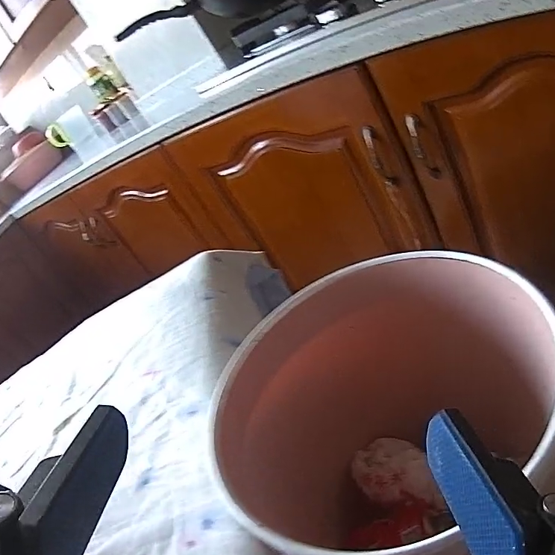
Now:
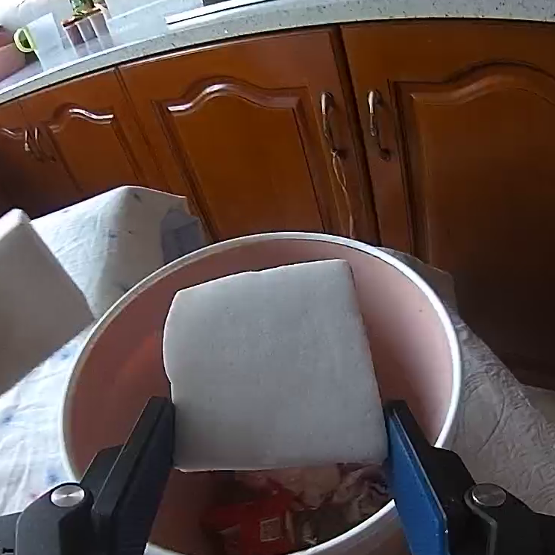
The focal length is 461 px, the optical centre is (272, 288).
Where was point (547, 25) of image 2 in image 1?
[550, 13]
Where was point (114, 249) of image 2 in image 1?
[214, 310]
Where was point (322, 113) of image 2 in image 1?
[368, 146]
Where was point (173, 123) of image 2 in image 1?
[227, 186]
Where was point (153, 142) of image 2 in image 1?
[211, 209]
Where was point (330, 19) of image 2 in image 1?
[354, 57]
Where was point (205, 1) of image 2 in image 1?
[227, 64]
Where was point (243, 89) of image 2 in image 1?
[288, 140]
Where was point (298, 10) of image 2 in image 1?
[321, 54]
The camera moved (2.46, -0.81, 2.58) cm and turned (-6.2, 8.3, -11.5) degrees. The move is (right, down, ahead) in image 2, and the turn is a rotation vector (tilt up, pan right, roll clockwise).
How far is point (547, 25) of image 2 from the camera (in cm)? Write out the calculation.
In image 1: (550, 13)
Lens distortion: too large to triangulate
Estimated depth ≈ 38.7 cm
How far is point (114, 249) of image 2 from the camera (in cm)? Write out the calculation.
In image 1: (214, 310)
Lens distortion: too large to triangulate
Estimated depth ≈ 38.2 cm
